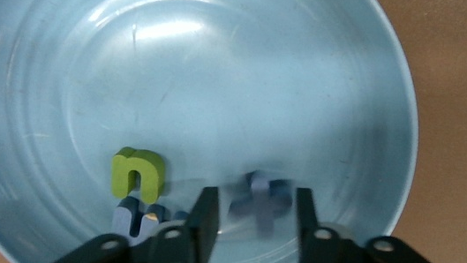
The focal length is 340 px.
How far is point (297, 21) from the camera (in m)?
0.146
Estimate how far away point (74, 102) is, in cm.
16.0
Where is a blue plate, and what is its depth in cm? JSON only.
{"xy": [173, 20], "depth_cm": 14.9}
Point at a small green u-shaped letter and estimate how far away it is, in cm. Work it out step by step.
Pixel: (130, 161)
Endpoints: (112, 171), (164, 179)
Size in the image = √((164 − 112)² + (179 − 171)²) = 53 px
Physical size ≈ 2.4 cm
Distance = focal length × physical size / size in the image = 340 × 2.4 / 53 = 15.4 cm
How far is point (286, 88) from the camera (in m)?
0.155
